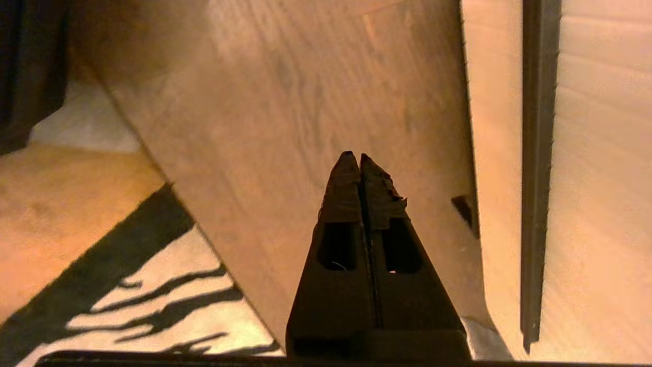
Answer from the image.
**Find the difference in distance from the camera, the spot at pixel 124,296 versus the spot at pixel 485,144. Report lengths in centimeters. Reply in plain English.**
Roughly 26.0 cm farther from the camera.

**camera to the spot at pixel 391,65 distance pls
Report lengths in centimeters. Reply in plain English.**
45.4 cm or so.

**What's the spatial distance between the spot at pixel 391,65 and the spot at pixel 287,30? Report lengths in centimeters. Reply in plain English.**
It comes to 14.4 cm.

